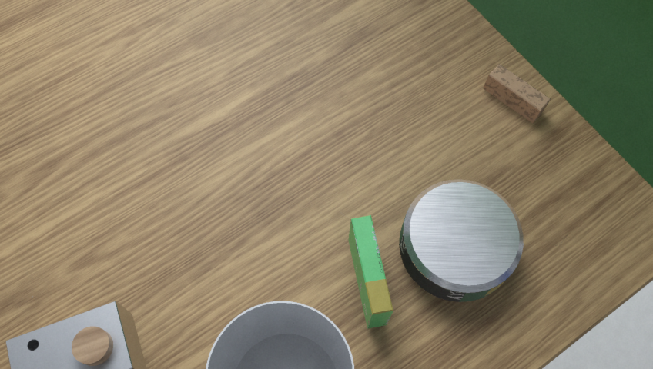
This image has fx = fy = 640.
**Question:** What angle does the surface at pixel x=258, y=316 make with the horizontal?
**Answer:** 88 degrees.

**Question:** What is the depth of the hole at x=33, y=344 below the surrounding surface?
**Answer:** 0.014 metres.

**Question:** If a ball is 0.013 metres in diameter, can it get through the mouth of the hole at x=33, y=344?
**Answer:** No.

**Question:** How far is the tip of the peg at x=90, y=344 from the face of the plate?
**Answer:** 0.009 metres.

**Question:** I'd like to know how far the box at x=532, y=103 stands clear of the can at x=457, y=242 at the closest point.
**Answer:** 0.087 metres.

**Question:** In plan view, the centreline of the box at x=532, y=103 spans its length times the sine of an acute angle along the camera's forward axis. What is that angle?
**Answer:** 42 degrees.

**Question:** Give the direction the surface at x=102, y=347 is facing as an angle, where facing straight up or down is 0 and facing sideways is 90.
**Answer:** 1 degree.

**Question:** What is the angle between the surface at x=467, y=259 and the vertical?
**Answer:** 90 degrees.

